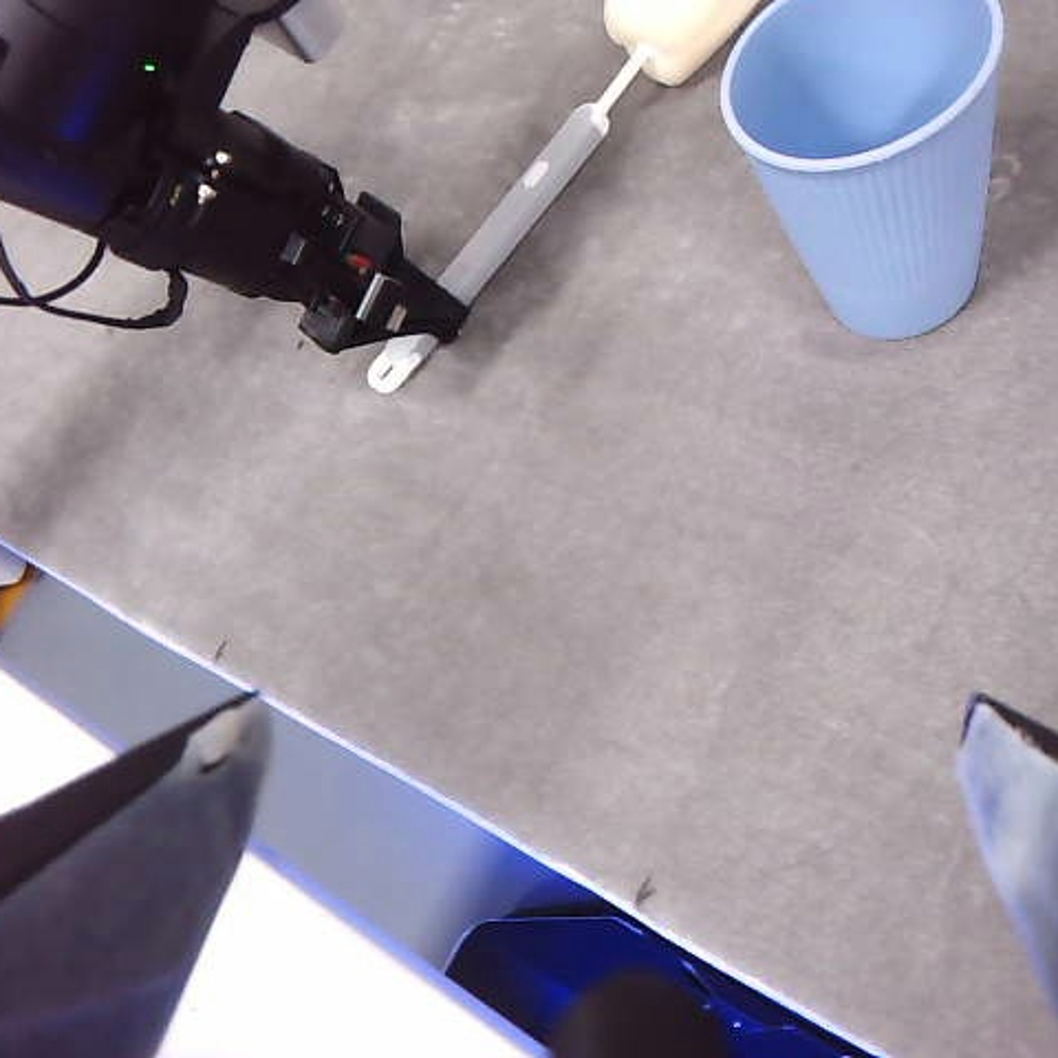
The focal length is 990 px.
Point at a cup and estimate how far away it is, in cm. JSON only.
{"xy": [869, 155], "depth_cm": 27.8}
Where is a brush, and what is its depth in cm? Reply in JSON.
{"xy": [527, 199], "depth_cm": 45.3}
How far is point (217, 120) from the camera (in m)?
0.34
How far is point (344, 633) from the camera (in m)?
0.41
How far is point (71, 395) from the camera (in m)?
0.54
